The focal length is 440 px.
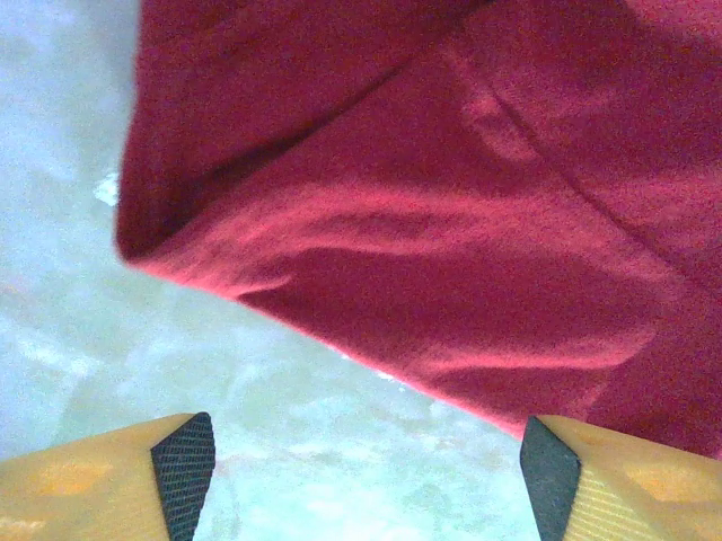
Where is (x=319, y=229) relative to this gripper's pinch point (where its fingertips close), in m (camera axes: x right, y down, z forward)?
(-0.013, -0.041, 0.032)

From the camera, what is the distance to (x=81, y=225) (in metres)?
0.124

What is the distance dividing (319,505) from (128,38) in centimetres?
18.8

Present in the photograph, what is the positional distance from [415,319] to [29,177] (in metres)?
0.117

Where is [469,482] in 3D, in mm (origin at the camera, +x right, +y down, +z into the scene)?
(50, 98, 202)

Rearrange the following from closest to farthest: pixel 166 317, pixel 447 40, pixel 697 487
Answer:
1. pixel 697 487
2. pixel 447 40
3. pixel 166 317

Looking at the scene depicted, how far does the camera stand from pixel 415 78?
0.372ft

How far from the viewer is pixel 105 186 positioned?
119 millimetres

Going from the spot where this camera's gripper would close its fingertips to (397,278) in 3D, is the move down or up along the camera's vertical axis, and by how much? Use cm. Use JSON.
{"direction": "up", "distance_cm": 2.7}

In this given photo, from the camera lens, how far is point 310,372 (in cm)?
15.9

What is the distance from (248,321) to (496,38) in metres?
0.110

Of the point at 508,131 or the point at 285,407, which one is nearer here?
the point at 508,131

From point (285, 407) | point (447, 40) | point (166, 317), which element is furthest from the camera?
point (285, 407)

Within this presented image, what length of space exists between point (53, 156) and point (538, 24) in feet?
0.427

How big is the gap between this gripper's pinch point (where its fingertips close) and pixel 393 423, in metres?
0.088

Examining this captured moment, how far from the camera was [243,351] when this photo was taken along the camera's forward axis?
0.495 ft

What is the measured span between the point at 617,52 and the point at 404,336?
0.104m

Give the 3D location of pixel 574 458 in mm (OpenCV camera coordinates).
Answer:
(35, 31, 72)

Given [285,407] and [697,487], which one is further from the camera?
[285,407]

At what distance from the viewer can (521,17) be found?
0.111 meters

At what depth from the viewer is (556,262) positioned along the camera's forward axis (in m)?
0.149

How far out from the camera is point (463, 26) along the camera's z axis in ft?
0.362

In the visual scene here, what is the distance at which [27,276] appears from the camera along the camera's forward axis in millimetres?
129

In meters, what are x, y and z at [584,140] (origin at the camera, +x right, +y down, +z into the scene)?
(0.066, -0.038, 0.130)

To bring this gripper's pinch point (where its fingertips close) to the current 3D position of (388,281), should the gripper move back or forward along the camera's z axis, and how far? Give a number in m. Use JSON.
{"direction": "forward", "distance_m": 0.042}

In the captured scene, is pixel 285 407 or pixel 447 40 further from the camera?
pixel 285 407

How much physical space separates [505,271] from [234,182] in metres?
0.089
